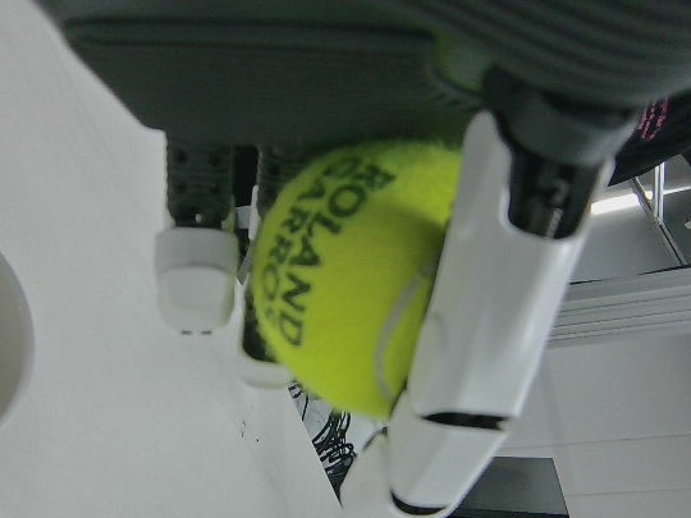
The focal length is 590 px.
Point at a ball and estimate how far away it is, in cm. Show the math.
Position in the image: (352, 233)
Opposite edges: (312, 391), (374, 144)
Span in pixels = sqrt((374 - 312)**2 + (391 - 144)**2) = 255 px
Real span ~ 4.7 cm
Depth = focal length * real span / span in pixels = 590 * 4.7 / 255 = 10.9 cm
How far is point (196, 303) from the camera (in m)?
0.14
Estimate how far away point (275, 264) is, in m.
0.11
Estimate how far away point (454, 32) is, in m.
0.06
